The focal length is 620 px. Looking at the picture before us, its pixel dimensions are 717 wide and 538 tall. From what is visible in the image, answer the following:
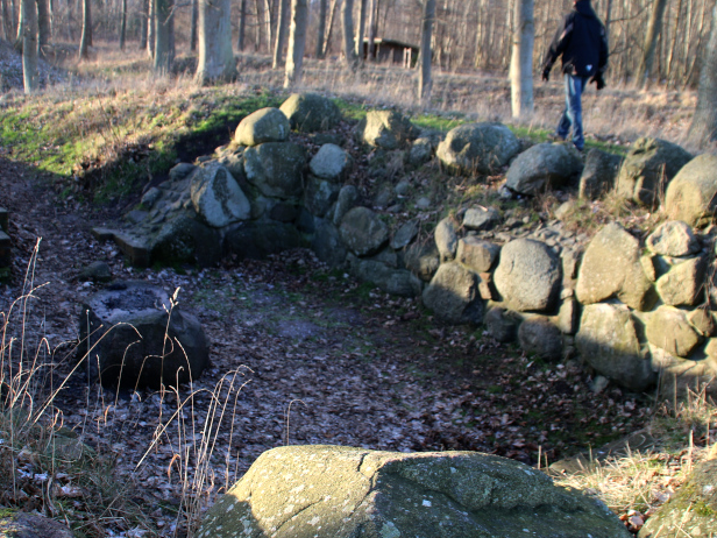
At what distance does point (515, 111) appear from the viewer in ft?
44.1

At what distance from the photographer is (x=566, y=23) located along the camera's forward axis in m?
8.34

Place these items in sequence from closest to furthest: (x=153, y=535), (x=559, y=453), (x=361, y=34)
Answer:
(x=153, y=535)
(x=559, y=453)
(x=361, y=34)

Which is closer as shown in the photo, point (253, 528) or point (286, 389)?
point (253, 528)

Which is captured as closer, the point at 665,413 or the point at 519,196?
the point at 665,413

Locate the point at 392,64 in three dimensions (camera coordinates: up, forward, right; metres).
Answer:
(8.76, 26.90, 1.45)

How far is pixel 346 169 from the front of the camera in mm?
8859

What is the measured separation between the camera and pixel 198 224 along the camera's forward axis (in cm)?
836

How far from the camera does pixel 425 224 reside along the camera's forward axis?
25.7 feet

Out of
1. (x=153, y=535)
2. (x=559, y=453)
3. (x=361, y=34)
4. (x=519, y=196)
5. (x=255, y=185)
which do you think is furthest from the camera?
(x=361, y=34)

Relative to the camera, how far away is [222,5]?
13.0 meters

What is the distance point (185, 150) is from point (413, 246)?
4.18 meters

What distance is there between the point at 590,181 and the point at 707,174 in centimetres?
120

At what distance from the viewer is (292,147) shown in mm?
9082

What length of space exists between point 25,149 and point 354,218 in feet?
22.6

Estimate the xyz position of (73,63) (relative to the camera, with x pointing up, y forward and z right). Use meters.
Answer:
(8.46, 25.19, -11.74)

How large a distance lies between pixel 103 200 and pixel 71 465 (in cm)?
703

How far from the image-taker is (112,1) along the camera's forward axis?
45277mm

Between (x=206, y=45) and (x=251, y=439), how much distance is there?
10.5m

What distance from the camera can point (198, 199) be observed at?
8.47 meters

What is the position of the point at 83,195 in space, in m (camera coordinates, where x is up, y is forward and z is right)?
(1.17, 9.65, -4.37)

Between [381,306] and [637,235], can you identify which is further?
[381,306]

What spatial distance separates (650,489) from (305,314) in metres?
4.66
